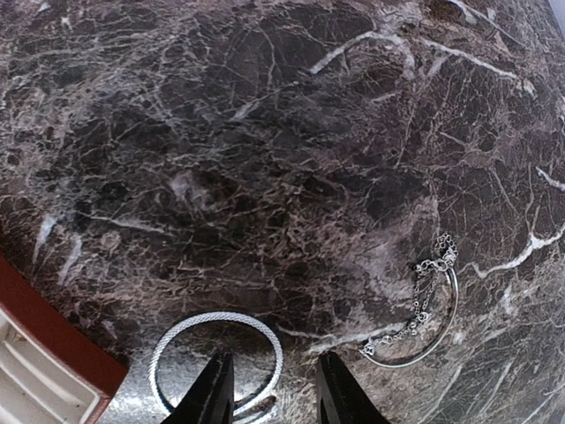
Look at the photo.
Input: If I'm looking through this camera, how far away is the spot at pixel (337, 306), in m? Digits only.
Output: 0.120
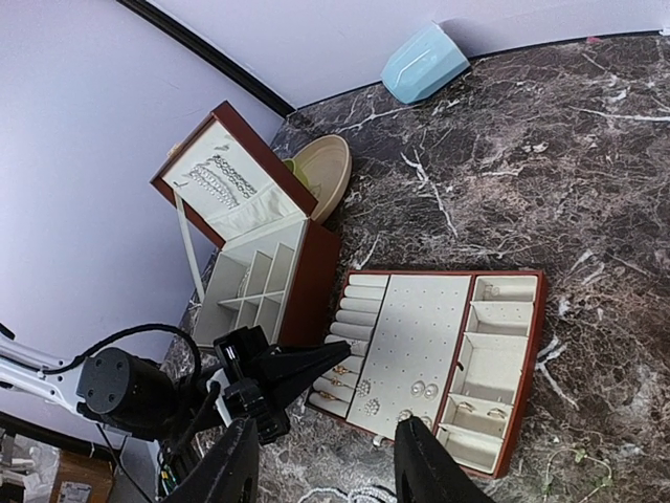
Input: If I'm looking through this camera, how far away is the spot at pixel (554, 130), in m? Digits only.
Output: 0.296
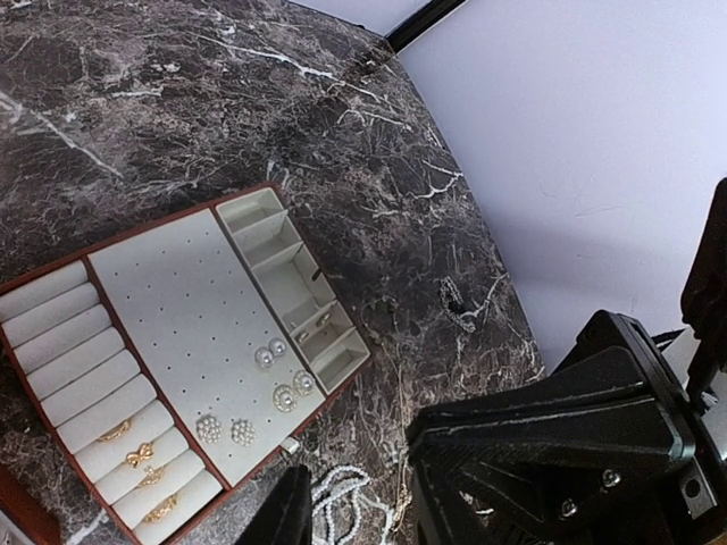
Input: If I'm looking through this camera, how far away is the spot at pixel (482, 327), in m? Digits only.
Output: 0.469
